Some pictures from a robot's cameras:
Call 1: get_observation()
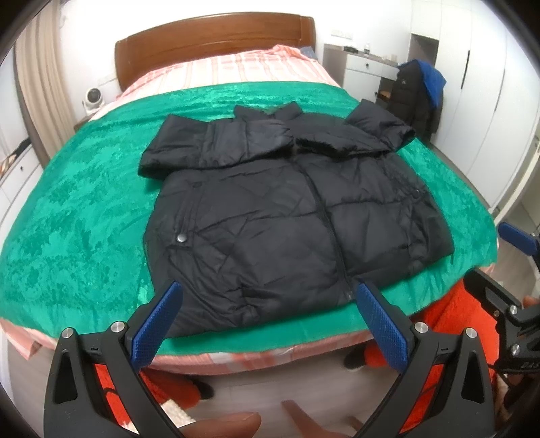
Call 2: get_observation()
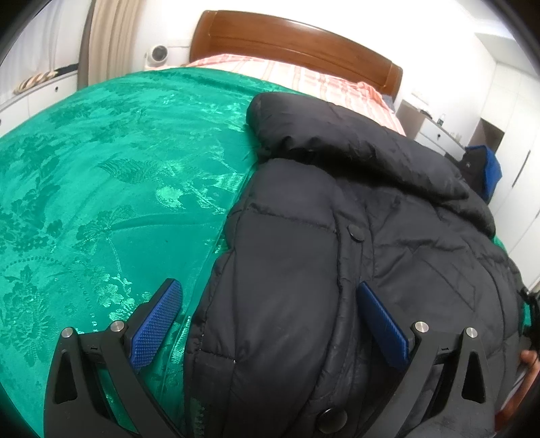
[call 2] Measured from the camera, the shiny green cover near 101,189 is 0.140 m away.
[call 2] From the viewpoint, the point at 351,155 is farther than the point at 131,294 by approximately 0.089 m.
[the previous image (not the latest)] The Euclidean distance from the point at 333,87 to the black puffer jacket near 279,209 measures 1.123 m.
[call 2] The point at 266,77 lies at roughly 1.055 m from the camera.
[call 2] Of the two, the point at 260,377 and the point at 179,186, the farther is the point at 179,186.
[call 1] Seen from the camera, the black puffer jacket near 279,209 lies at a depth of 0.295 m.
